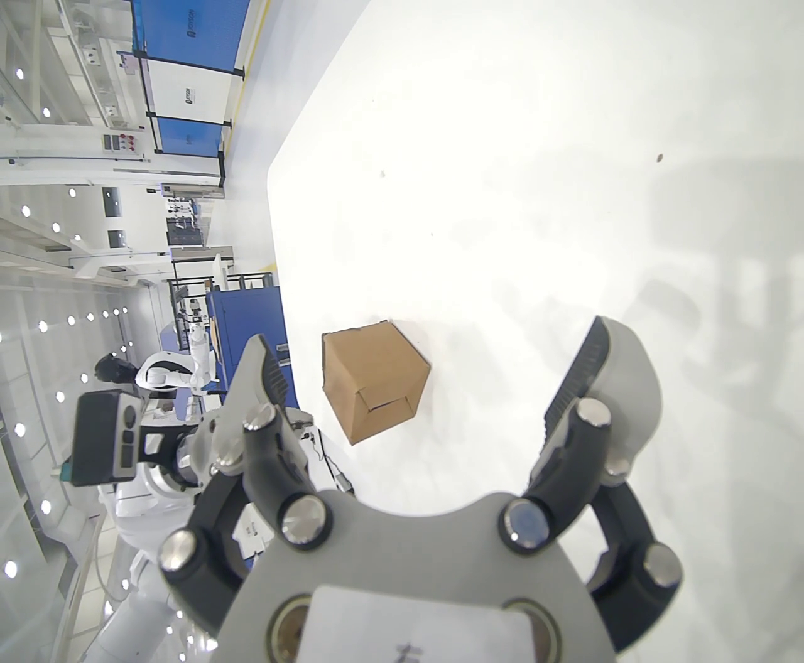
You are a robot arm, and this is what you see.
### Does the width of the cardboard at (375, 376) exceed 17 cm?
no

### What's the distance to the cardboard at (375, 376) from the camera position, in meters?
0.278 m

